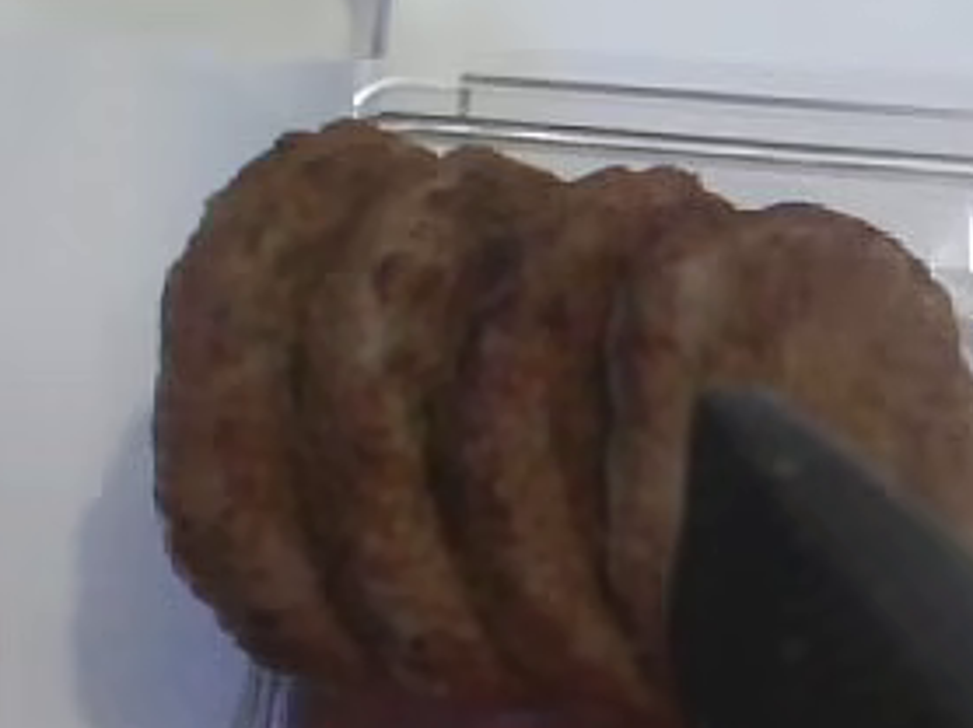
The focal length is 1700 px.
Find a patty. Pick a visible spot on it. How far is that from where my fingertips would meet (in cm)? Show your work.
Where the fingertips would meet: pixel (328, 514), depth ~ 12.2 cm
Patty: pixel (229, 481), depth ~ 23.7 cm
Ahead = object depth - fingertip depth = 23.7 - 12.2 = 11.5 cm
Right of the fingertips ~ -1.4 cm
Down from the fingertips ~ 1.9 cm
Total distance = sqrt(ahead**2 + right**2 + down**2) = sqrt(11.5**2 + (-1.4)**2 + 1.9**2) = 11.7 cm
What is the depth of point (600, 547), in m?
0.245
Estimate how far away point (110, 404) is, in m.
0.320
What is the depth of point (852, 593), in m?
0.089
